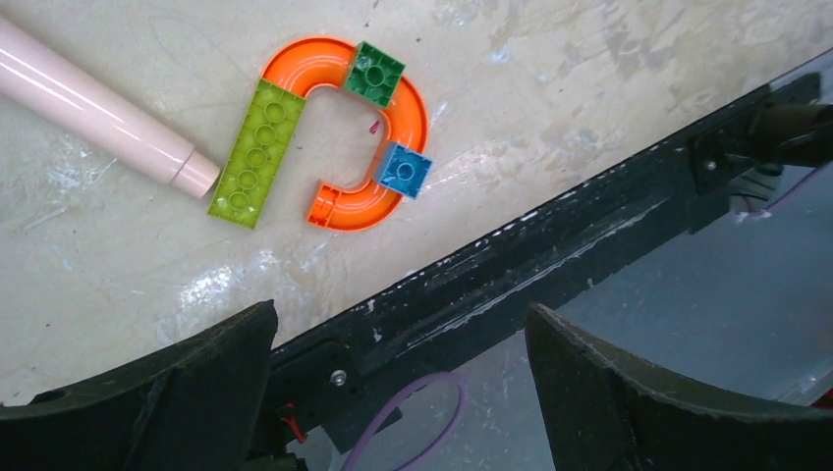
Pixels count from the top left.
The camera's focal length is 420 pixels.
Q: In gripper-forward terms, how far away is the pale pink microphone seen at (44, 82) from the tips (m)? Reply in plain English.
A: Only counting the approach direction, the pale pink microphone is forward of the fingertip plane by 0.129 m.
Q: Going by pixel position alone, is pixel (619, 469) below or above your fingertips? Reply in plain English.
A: Pixel (619, 469) appears below the fingertips in the 2D image.
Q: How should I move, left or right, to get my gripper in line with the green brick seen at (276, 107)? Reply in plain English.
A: In this image, the green brick seen at (276, 107) sits on the gripper's left.
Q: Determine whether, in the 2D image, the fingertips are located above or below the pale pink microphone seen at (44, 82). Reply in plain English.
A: The fingertips appear below the pale pink microphone seen at (44, 82) in the 2D image.
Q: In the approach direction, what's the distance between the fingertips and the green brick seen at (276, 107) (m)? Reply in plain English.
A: In the pointing direction, the distance still to close between the jaws and the green brick seen at (276, 107) is 0.164 m.
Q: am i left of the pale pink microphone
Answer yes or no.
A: No
